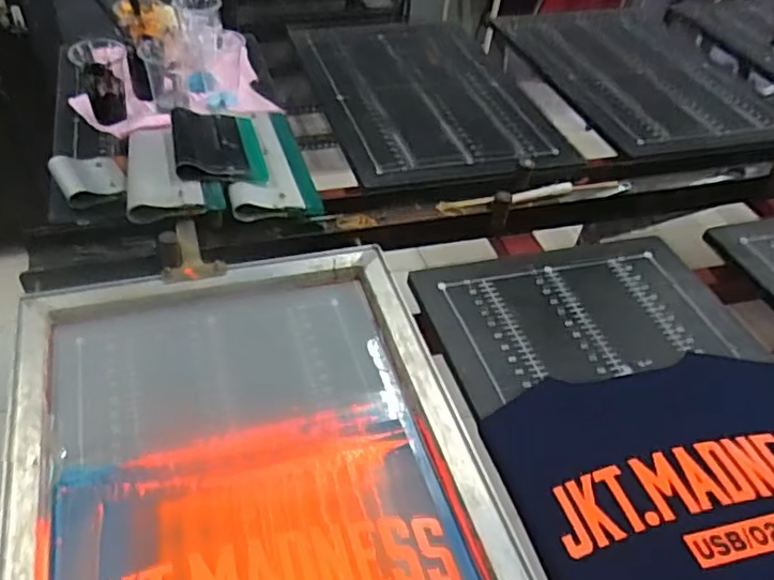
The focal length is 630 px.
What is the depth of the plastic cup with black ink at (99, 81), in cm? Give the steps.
Edges: (100, 37), (103, 125)
Real span ≈ 14.8 cm
Span in the image = sqrt((103 - 100)^2 + (125 - 37)^2) = 88 px
Distance = focal length * real span / span in the image = 630 * 14.8 / 88 = 106.0 cm
